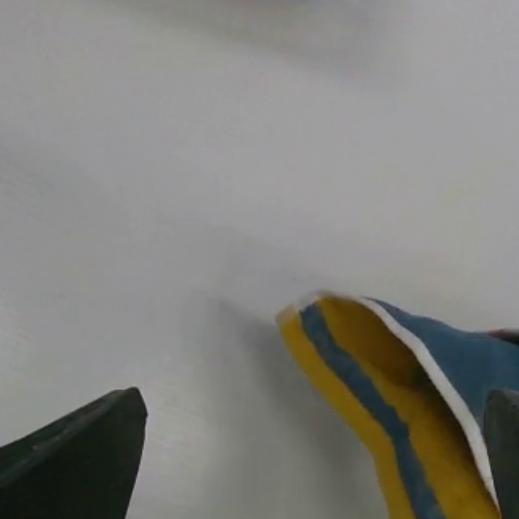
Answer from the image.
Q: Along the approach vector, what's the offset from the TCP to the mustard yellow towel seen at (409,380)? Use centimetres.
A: 8 centimetres
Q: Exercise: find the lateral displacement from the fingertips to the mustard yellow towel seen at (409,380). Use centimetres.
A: right by 4 centimetres
